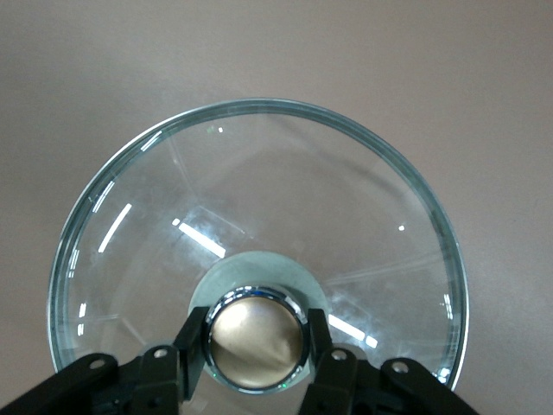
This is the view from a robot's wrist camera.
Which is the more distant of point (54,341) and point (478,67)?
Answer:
Point (478,67).
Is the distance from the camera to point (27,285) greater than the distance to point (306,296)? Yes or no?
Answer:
Yes.
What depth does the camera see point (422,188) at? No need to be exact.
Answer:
20 centimetres.
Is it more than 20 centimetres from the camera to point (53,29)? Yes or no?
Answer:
Yes.
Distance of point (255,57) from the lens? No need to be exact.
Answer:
29 centimetres.
